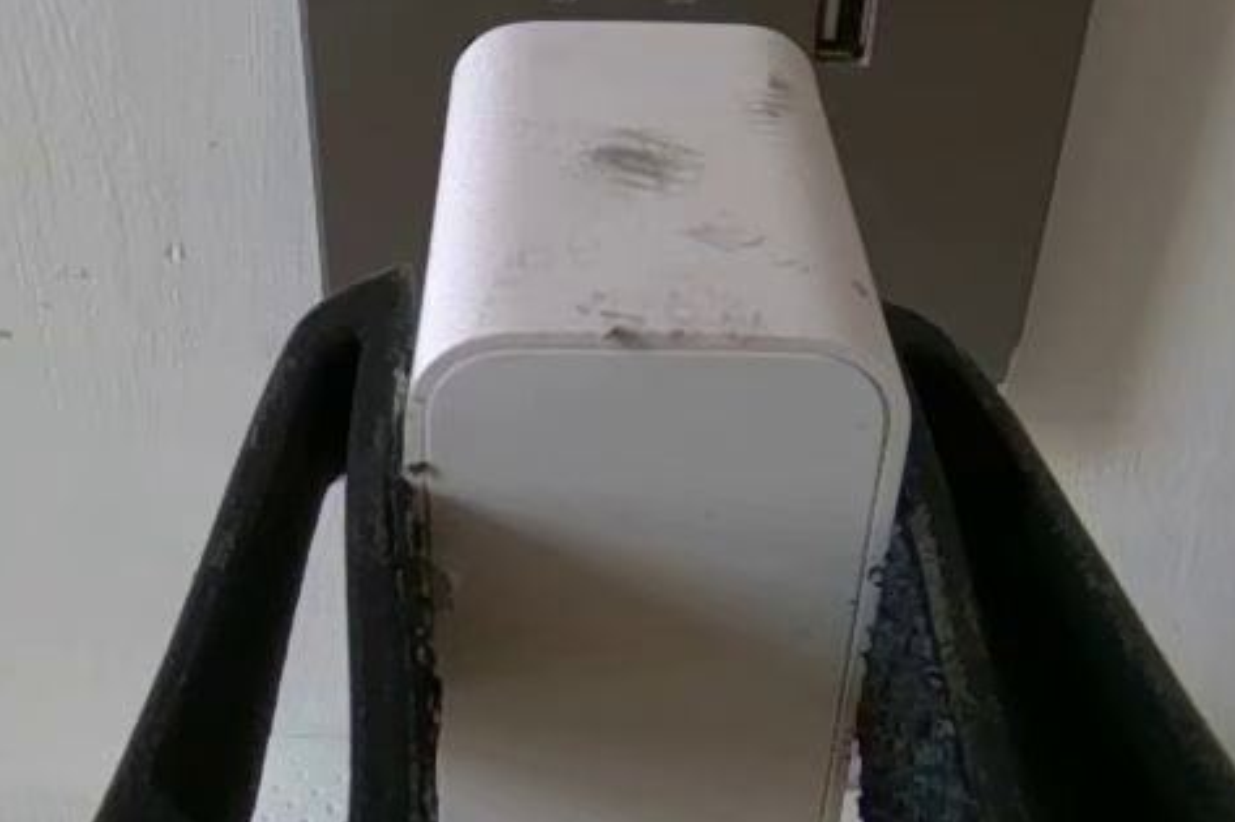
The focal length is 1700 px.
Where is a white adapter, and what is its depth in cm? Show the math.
Location: (654, 392)
Opposite edges: (426, 495), (896, 495)
Span in pixels = 896 − 426 = 470 px
Real span ≈ 2.9 cm
Distance from the camera = focal length × real span / span in pixels = 1700 × 2.9 / 470 = 10.5 cm
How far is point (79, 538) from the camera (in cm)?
23.8
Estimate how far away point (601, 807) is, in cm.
12.0
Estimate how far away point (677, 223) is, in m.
0.109
